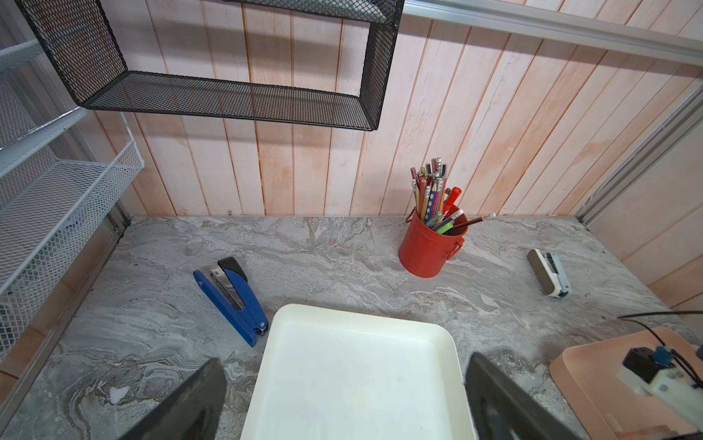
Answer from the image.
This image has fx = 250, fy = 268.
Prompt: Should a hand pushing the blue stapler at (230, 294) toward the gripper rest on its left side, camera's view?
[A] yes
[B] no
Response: [A] yes

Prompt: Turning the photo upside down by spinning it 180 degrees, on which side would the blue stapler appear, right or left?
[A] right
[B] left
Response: [A] right

